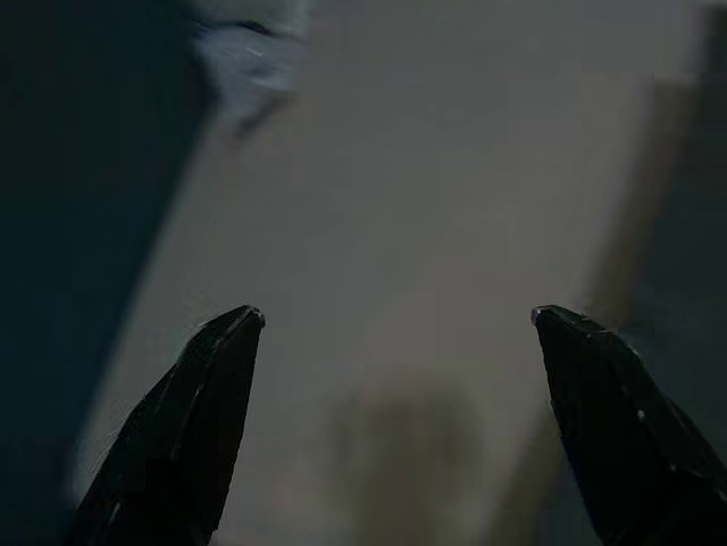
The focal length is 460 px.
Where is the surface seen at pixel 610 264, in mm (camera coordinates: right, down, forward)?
(170, -4, 320)

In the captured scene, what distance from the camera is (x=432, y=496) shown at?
29.3 centimetres

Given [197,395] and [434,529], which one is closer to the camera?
[197,395]

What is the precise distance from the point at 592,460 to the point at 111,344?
58.4 cm

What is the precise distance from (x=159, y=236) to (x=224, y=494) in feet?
2.007

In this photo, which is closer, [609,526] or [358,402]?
[609,526]

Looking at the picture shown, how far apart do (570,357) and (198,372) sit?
7.3 cm

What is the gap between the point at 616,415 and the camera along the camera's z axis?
0.078m

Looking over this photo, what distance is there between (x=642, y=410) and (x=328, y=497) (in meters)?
0.292

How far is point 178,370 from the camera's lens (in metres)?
0.082

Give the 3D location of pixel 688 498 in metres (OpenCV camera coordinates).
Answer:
(0.045, 0.032, 0.064)

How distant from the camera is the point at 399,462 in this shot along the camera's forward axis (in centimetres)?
31.3

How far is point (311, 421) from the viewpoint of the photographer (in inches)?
14.07

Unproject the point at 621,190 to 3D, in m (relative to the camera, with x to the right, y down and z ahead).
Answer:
(0.195, -0.061, 0.351)

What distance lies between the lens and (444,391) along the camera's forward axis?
32.5 cm

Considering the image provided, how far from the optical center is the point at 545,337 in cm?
10.8

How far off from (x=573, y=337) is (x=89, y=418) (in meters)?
0.557

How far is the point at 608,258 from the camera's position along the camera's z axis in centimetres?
32.3

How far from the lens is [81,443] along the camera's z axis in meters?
0.499

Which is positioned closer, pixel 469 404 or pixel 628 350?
pixel 628 350

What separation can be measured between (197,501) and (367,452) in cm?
26.8
